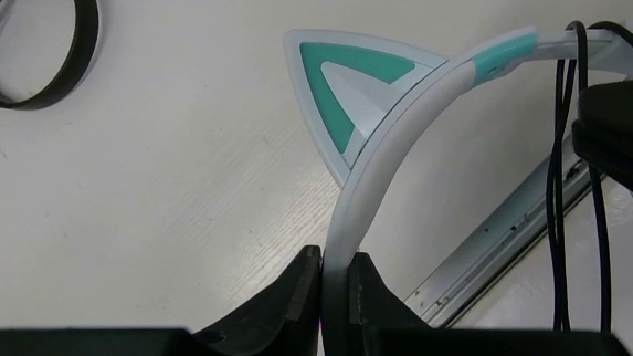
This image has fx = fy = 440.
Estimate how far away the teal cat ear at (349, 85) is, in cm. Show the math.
Actual size ≈ 4.1 cm
Edges: (288, 34), (385, 115)
Apparent size = √((385 − 288)² + (115 − 34)²) = 126 px
Distance = focal length × actual size ÷ apparent size = 440 × 4.1 ÷ 126 = 14.3 cm
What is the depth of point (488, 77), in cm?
13.7
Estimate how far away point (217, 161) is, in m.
0.387
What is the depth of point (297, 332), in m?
0.089
